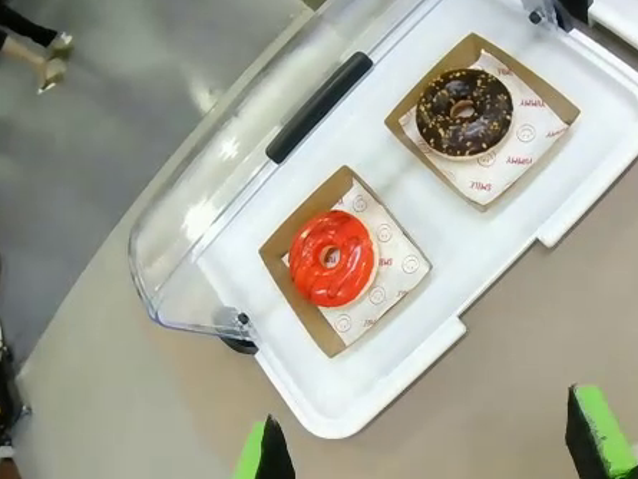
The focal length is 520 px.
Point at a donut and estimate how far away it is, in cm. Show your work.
Position in the image: (466, 105)
Edge pixels: (416, 114), (512, 114)
Span in pixels = 512 - 416 = 96 px
Real span ≈ 9.1 cm
Distance = focal length * real span / span in pixels = 520 * 9.1 / 96 = 49.3 cm
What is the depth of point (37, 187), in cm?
235.0
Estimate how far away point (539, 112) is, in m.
0.467
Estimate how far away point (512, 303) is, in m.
0.452
